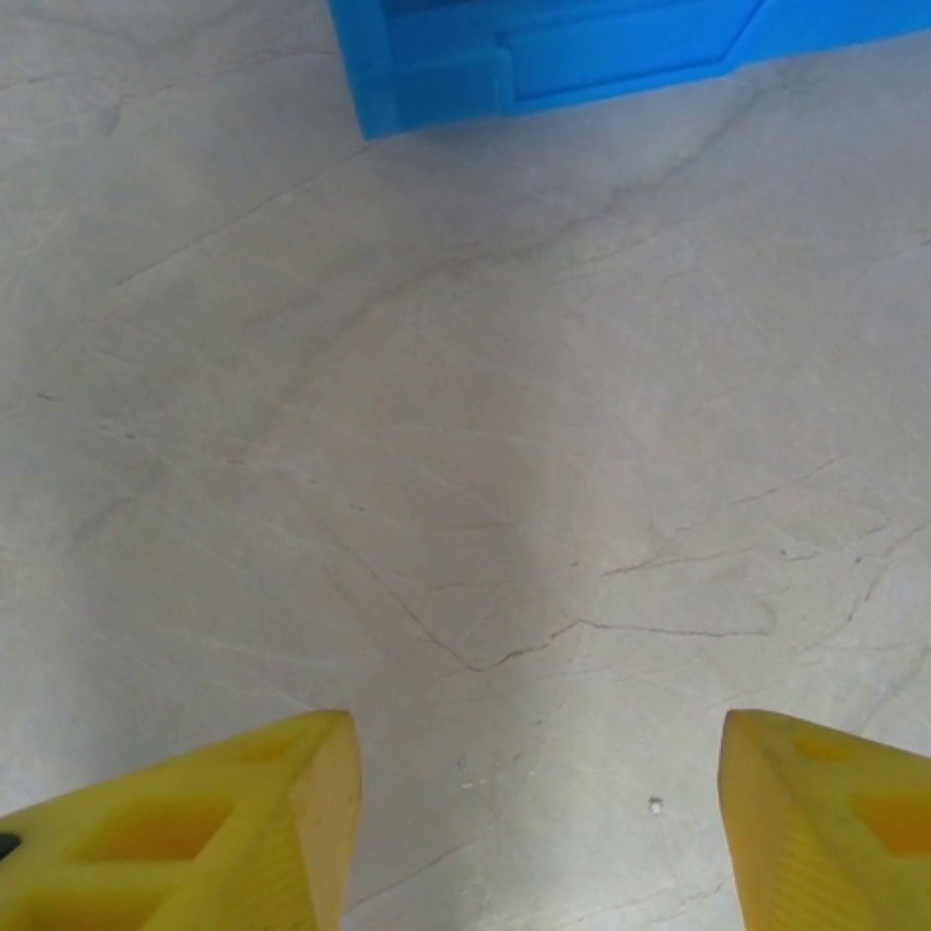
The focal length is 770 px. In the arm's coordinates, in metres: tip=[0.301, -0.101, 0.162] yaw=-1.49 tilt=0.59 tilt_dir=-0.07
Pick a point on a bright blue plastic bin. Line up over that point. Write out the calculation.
Bright blue plastic bin: pixel (433, 55)
Going straight down, the gripper lands at: (490, 638)
Offset right in the picture ~ -0.017 m
Offset up in the picture ~ 0.147 m
Picture right, in the arm's axes = (cos(yaw), sin(yaw)) = (cos(-1.49), sin(-1.49)) = (0.081, -0.997)
Picture up, in the arm's axes = (-sin(yaw), cos(yaw)) = (0.997, 0.081)
Move = offset right * picture right + offset up * picture up = -0.017 * (0.081, -0.997) + 0.147 * (0.997, 0.081) = (0.145, 0.029) m
New position = tip + move = (0.301, -0.101) + (0.145, 0.029) = (0.446, -0.072) m
Distance to move = sqrt(0.145**2 + 0.029**2) = 0.148 m
Lined up before the move (within 0.02 m)? 0.148 >= 0.02, so no
